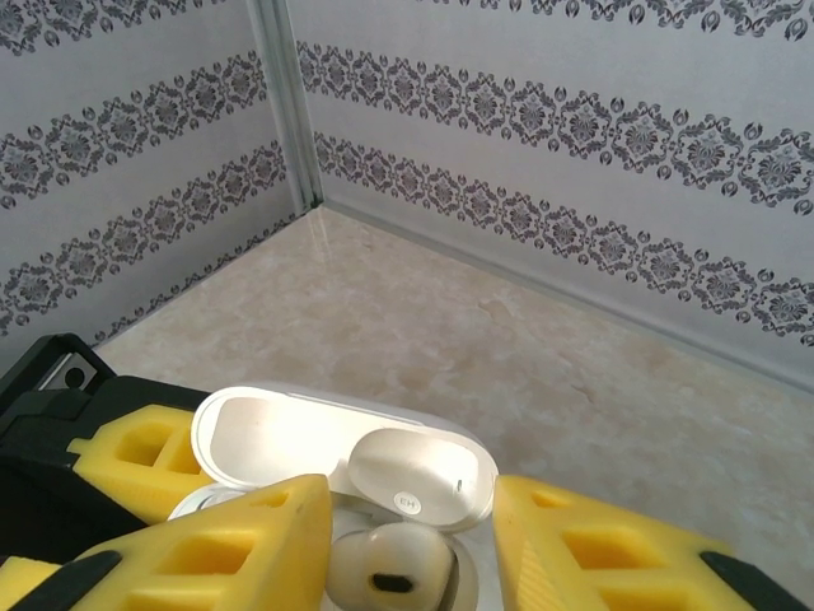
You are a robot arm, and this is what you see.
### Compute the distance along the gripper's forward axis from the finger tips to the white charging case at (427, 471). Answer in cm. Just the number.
0.6

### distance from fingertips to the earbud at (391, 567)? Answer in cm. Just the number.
1.2

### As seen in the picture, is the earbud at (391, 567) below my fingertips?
yes

